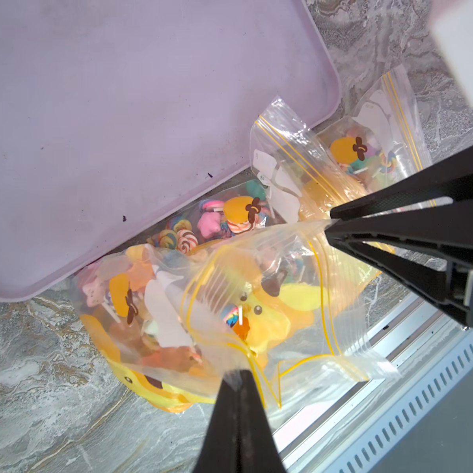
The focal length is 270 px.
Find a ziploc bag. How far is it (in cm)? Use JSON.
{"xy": [306, 183], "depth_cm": 22.8}
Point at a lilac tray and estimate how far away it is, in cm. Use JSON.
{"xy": [53, 120], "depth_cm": 23.0}
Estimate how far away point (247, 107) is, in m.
0.27
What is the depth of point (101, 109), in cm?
23.9
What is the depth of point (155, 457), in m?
0.25
